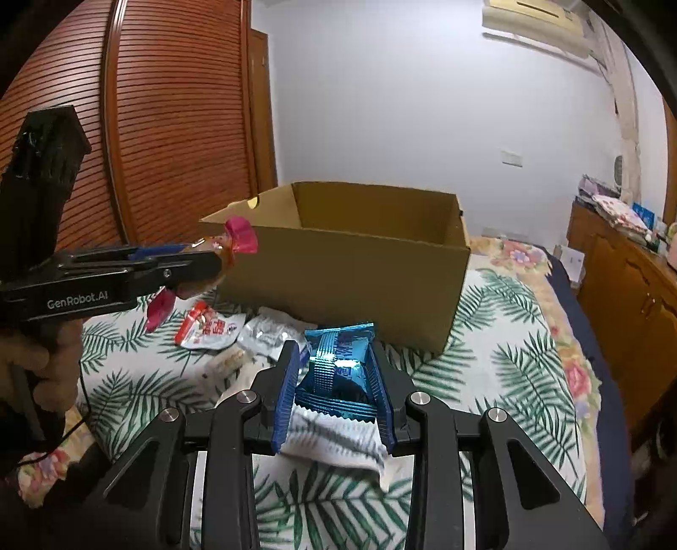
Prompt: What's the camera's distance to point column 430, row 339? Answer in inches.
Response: That's 9.7 inches.

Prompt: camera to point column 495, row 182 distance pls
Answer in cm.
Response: Close to 155.4 centimeters.

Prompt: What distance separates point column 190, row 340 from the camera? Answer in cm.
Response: Roughly 27.4 centimeters.

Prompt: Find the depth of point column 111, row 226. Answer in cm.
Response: It's 61.3 centimeters away.

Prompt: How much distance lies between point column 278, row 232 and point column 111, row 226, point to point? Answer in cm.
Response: approx 77.7 centimeters

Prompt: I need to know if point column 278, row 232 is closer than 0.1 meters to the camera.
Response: no

